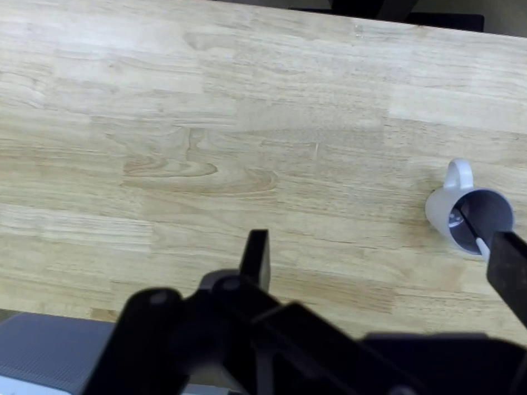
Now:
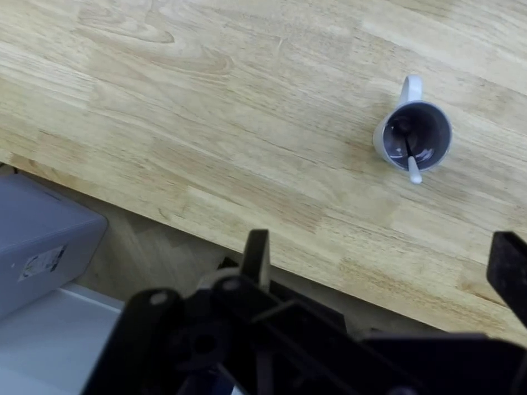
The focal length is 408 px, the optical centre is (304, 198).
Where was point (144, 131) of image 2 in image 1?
[209, 258]
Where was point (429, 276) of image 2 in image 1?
[510, 327]
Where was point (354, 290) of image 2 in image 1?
hidden
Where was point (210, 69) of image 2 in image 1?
[256, 187]
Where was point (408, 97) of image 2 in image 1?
[461, 182]
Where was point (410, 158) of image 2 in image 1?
[478, 239]
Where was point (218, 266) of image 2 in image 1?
hidden
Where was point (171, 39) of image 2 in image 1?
[214, 169]
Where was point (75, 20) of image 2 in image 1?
[122, 174]
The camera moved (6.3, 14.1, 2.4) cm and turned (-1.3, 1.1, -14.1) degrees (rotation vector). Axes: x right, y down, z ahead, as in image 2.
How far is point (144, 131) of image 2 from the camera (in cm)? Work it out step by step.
Same point in image 1: (209, 258)
Lens distortion: small
Without the rotation = (209, 258) rotated by (1.3, -1.1, 14.1) degrees = (190, 223)
Disparity in y = 223 − 131 = 92 px
Pixels from centre = 223 − 198 = 25 px
Depth = (focal length × move down − pixels from centre × move ahead) / disparity = (408 × 14.1 − 25 × 2.4) / 92 = (5752.8 − 60) / 92 = 5692.8 / 92 = 61.9 cm
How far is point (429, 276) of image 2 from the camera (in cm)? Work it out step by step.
Same point in image 1: (510, 327)
Lens distortion: small
Without the rotation = (510, 327) rotated by (1.3, -1.1, 14.1) degrees = (463, 360)
Disparity in y = 360 − 276 = 84 px
Pixels from centre = 360 − 198 = 162 px
Depth = (focal length × move down − pixels from centre × move ahead) / disparity = (408 × 14.1 − 162 × 2.4) / 84 = (5752.8 − 388.8) / 84 = 5364 / 84 = 63.9 cm
